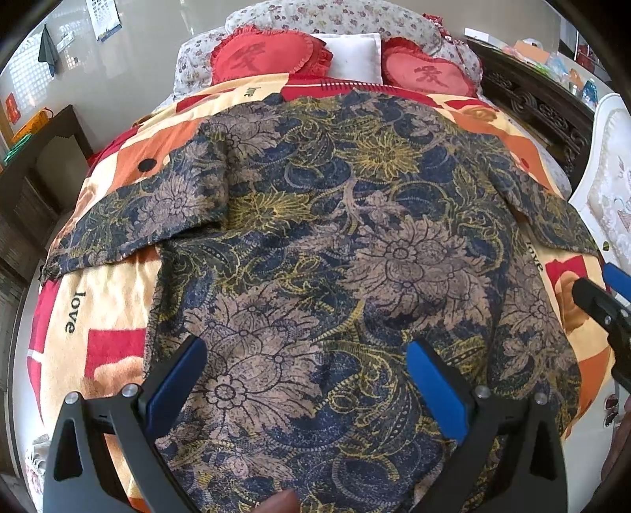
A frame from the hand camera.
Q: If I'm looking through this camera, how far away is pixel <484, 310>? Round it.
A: 15 centimetres
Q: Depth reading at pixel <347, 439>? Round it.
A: 14 centimetres
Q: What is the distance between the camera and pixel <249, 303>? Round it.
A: 20 centimetres
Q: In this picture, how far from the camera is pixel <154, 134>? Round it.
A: 32 centimetres
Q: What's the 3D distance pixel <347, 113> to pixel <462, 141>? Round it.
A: 18 centimetres
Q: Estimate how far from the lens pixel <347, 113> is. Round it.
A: 28 centimetres
